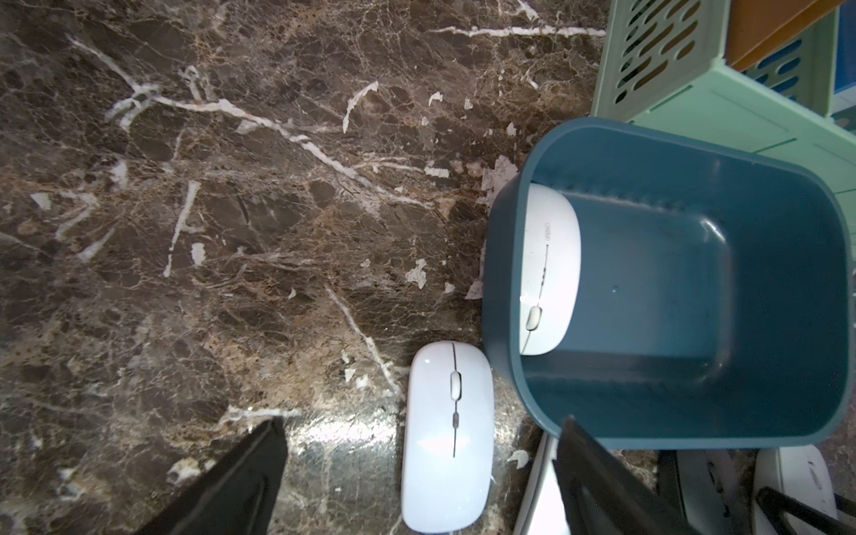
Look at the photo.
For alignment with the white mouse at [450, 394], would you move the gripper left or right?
right
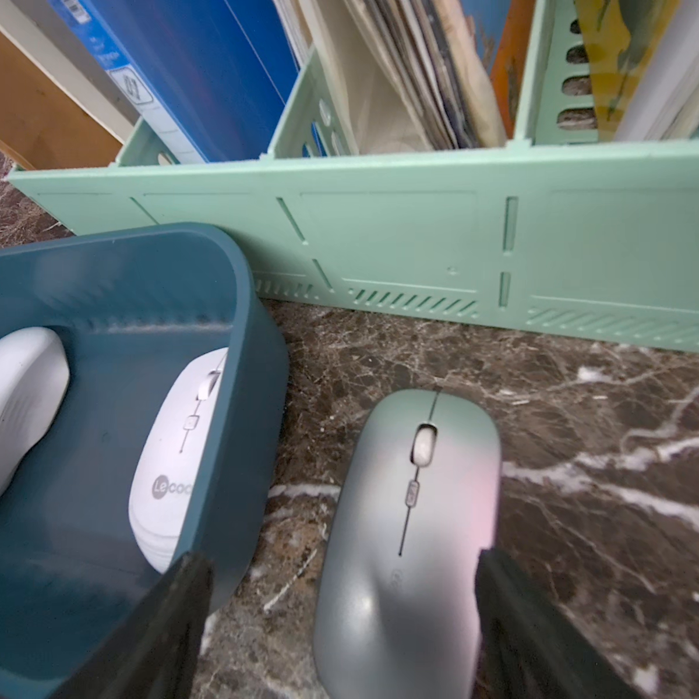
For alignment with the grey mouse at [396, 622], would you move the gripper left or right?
right
